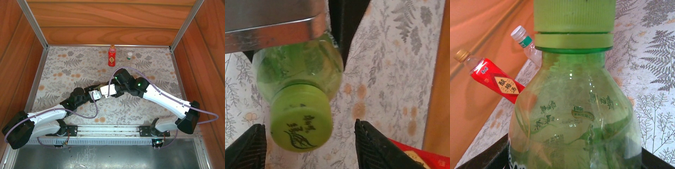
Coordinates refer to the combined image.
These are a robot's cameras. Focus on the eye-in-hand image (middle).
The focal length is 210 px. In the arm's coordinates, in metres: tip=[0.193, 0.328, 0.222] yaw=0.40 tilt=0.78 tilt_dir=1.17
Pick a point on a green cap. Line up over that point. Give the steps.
Green cap: at (299, 120)
Where the gripper would land: (310, 132)
Offset right in the picture ≈ -0.007 m
Offset up in the picture ≈ 0.006 m
Picture right, in the arm's axes = (cos(yaw), sin(yaw)) = (cos(0.40), sin(0.40)) = (0.921, 0.389)
Picture up, in the arm's axes = (-sin(yaw), cos(yaw)) = (-0.389, 0.921)
Move = offset right · picture right + offset up · picture up = -0.007 · (0.921, 0.389) + 0.006 · (-0.389, 0.921) = (-0.009, 0.003) m
Target = tip + move = (0.193, 0.328) + (-0.009, 0.003) = (0.184, 0.331) m
Distance to move = √((-0.009)² + 0.003²) = 0.009 m
Lined up to begin with (within 0.02 m)? 0.009 < 0.02, so yes
